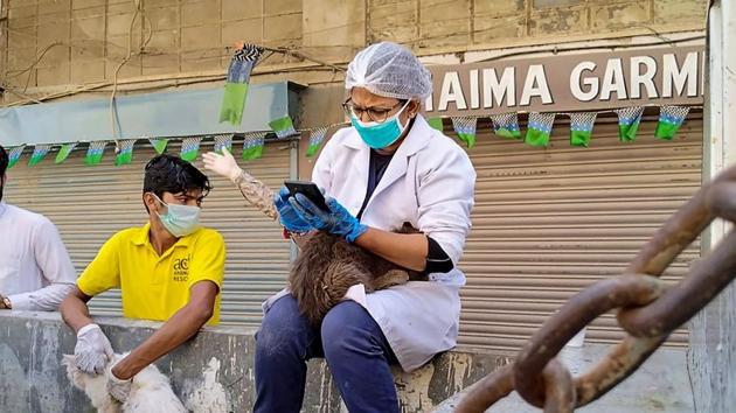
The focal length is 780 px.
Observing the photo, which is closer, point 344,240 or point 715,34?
point 715,34

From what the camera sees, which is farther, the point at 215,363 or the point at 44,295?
the point at 44,295

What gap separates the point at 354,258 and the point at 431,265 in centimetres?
28

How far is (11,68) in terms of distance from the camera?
8594 millimetres

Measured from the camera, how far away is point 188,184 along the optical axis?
3.90 m

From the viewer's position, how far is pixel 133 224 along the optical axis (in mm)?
8227

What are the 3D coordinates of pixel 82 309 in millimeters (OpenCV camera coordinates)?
(-1377, 499, 3752)

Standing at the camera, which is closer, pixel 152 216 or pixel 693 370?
pixel 693 370

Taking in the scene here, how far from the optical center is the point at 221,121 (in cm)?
727

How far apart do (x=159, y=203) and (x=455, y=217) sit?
176cm

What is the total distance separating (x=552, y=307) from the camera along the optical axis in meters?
6.39

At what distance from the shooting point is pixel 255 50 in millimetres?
6980

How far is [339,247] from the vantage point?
2703 mm

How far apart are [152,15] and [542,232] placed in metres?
4.49

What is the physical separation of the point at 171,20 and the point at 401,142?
5.64m

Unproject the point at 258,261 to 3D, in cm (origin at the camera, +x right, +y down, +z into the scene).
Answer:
(-106, 54, 758)

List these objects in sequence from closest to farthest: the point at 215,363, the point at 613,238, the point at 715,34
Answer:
the point at 715,34 → the point at 215,363 → the point at 613,238

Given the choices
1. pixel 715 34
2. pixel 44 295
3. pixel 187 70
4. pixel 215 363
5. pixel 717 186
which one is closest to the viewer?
pixel 717 186

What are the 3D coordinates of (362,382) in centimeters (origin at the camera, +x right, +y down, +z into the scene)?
(-2, 56, 249)

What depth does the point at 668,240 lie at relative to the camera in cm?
77

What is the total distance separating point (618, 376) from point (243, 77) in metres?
6.45

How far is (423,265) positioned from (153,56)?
6046mm

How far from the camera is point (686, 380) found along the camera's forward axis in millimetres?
2566
